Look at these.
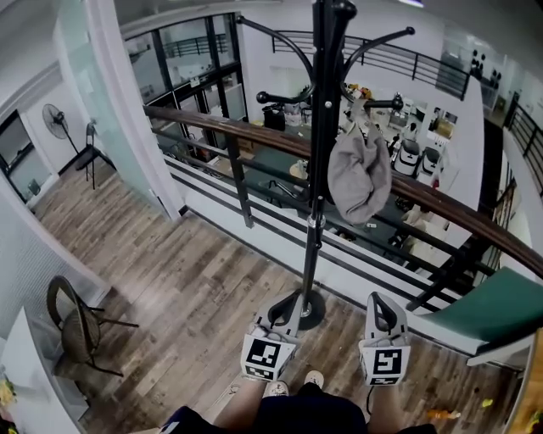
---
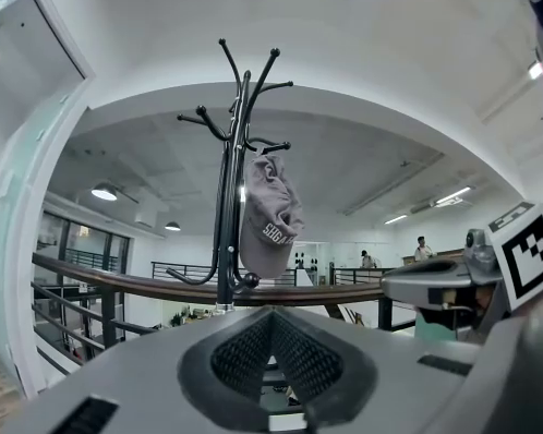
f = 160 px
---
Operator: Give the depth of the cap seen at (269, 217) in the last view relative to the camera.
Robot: Depth: 28 cm.
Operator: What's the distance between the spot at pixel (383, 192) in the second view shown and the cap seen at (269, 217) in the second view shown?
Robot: Straight line: 543 cm.
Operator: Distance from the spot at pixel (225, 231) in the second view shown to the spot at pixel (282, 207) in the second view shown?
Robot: Just about 12 cm.
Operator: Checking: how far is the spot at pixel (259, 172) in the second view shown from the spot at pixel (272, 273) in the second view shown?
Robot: 21 cm
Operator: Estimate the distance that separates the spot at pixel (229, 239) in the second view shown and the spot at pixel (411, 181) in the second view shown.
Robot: It comes to 521 cm.
